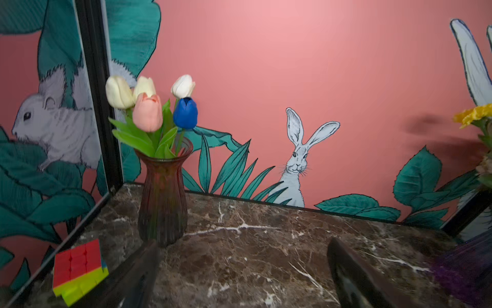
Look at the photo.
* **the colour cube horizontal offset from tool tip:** left 24.7 centimetres
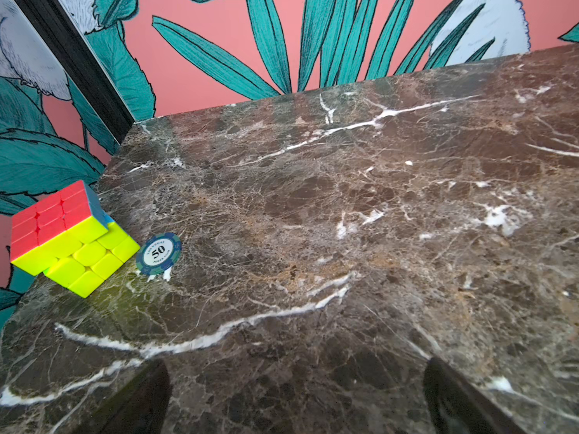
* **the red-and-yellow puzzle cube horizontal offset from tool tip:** left 16.3 centimetres
